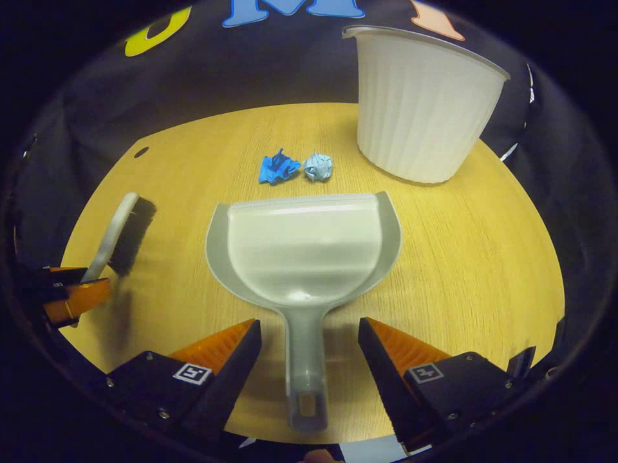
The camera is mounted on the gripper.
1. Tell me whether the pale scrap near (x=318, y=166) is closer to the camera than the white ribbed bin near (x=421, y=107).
No
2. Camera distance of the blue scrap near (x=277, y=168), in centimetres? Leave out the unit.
27.2
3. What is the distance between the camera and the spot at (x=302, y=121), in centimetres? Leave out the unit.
38.4
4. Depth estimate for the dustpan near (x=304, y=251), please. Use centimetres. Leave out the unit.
21.1
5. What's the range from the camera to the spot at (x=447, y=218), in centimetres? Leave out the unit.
23.5
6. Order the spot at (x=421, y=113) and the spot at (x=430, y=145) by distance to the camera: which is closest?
spot at (x=421, y=113)
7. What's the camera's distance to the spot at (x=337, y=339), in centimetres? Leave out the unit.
16.5
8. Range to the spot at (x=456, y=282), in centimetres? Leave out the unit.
18.6
